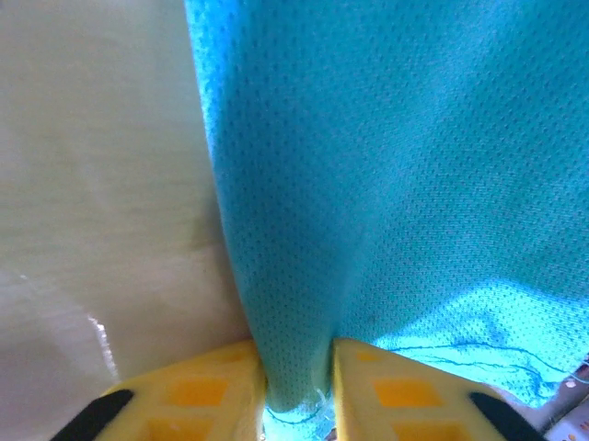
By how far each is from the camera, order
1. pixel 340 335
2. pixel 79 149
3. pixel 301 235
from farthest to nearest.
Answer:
pixel 340 335
pixel 301 235
pixel 79 149

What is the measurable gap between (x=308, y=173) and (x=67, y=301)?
46mm

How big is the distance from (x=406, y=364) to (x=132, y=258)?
58 millimetres

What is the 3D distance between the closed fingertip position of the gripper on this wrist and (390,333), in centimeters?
2.5

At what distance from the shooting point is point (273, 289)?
73mm

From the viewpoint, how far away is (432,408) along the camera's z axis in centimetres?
6.0

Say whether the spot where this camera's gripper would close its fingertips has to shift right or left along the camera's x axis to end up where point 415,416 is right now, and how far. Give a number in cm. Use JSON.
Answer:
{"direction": "right", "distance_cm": 1.8}

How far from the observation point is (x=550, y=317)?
0.100 metres

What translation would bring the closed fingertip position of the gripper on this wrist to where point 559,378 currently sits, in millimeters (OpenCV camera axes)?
(81, 20, 16)

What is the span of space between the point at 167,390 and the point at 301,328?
2.9 cm

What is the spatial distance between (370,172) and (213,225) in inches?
1.26

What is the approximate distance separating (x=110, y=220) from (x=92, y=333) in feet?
0.079

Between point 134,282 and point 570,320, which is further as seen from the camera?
point 570,320

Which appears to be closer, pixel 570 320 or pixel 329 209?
pixel 329 209

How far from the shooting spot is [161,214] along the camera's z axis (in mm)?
60

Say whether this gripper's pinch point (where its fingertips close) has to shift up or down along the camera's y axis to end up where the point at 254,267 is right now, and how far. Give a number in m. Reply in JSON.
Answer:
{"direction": "up", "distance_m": 0.021}

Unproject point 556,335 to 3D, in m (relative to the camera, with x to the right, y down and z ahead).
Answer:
(0.075, 0.033, 0.103)

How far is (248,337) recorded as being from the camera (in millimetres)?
89

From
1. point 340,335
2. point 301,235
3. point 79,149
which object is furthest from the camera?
point 340,335

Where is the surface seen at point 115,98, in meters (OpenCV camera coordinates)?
(-0.024, -0.016, 0.048)

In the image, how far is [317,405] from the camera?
0.090 meters

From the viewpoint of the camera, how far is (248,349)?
0.081 meters

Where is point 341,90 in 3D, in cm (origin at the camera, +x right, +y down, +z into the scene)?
(0.8, -2.1, 6.0)

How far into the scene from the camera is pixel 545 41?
0.216 feet

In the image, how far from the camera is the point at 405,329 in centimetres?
9.8

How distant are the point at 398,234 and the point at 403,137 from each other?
0.080 ft

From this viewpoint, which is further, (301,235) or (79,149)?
(301,235)
